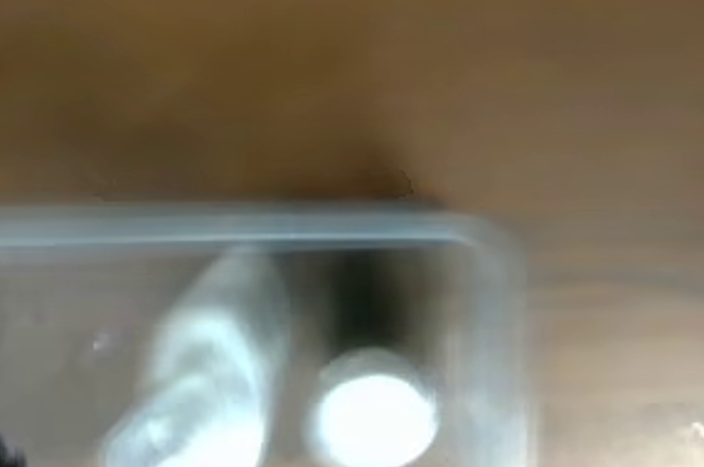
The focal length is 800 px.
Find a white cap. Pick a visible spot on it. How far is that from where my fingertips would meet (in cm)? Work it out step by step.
Where the fingertips would meet: at (360, 428), depth ≈ 9.5 cm
White cap: at (372, 423), depth ≈ 23.5 cm
Ahead = object depth - fingertip depth = 23.5 - 9.5 = 14.0 cm
Right of the fingertips ≈ 0.3 cm
Down from the fingertips ≈ 5.0 cm
Distance = √(ahead² + right² + down²) = √(14.0² + 0.3² + 5.0²) = 14.9 cm
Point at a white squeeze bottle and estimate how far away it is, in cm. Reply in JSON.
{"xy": [180, 455], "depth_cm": 21.5}
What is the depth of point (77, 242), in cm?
34.5
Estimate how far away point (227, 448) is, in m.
0.242
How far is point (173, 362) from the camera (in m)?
0.242
